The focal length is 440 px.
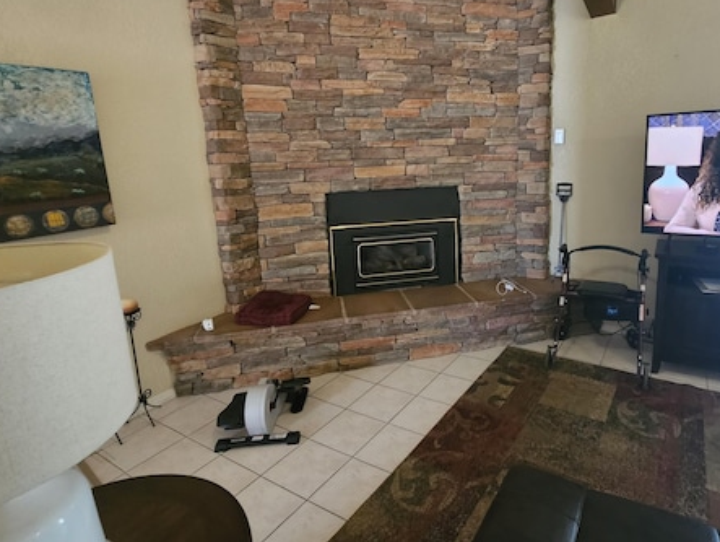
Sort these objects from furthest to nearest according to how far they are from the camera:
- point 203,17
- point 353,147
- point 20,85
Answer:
point 353,147
point 203,17
point 20,85

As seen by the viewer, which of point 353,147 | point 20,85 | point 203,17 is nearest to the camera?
point 20,85

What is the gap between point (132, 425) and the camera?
2.78 m

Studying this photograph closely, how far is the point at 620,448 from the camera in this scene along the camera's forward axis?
6.87ft

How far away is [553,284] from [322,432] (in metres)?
2.06

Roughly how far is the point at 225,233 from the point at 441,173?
1630mm

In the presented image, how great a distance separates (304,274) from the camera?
3392 mm

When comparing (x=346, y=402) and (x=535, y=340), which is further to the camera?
(x=535, y=340)

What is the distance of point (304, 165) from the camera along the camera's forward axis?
3.19 m

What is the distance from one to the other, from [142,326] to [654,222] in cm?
324

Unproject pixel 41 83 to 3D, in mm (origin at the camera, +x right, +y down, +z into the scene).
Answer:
(-1485, -900, 2231)

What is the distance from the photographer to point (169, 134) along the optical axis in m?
2.78

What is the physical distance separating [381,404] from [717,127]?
2.57 metres

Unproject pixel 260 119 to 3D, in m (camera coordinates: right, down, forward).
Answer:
(-0.66, -1.05, 3.05)

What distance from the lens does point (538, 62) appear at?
307 cm

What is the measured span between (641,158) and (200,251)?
315 cm

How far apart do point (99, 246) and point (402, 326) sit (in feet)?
8.09

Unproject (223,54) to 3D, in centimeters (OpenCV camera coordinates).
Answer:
(-86, -141, 285)

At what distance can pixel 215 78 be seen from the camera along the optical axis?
2824mm

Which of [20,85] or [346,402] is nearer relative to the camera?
[20,85]

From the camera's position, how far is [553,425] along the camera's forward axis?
7.59 feet

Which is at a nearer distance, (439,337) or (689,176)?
(689,176)

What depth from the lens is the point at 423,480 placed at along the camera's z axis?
2056mm
